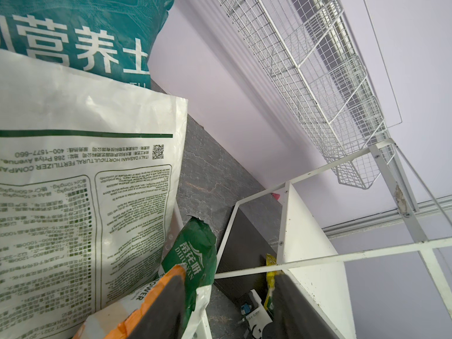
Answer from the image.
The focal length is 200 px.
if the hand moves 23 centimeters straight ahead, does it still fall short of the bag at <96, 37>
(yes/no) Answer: no
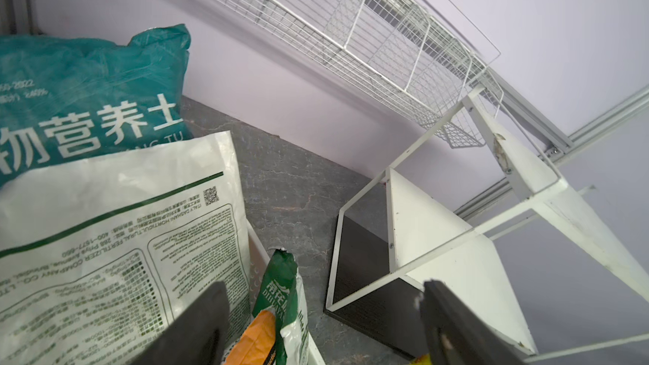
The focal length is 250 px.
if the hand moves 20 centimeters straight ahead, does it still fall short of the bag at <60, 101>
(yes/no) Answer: no
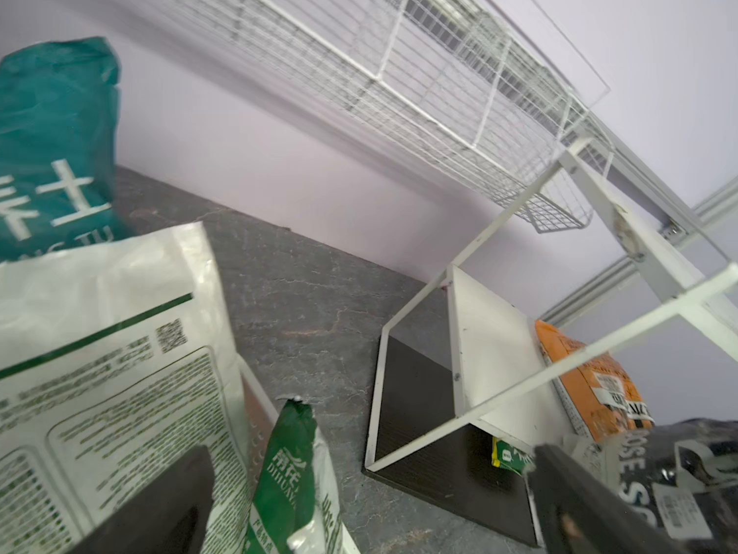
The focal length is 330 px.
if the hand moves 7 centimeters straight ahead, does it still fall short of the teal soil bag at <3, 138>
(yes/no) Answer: yes
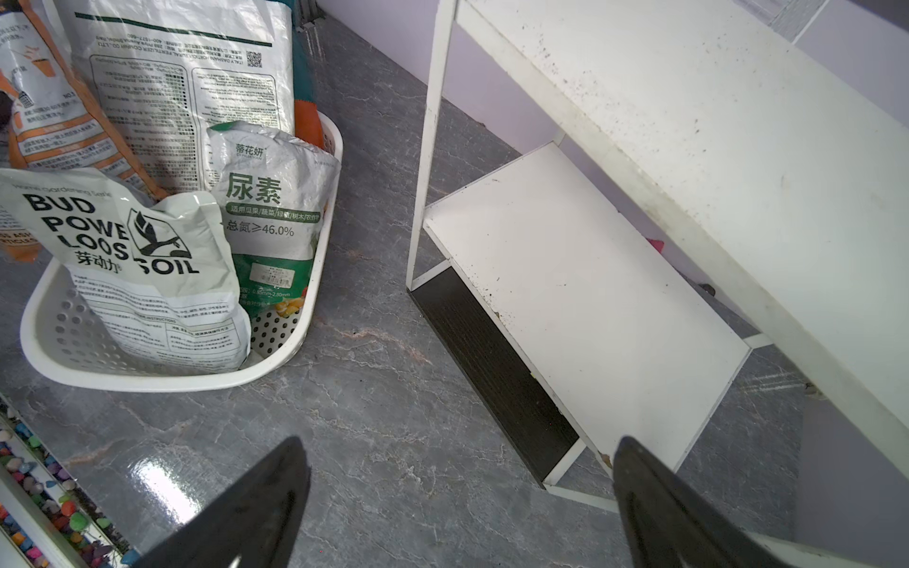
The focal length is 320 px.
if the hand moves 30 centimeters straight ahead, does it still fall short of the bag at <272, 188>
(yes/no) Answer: no
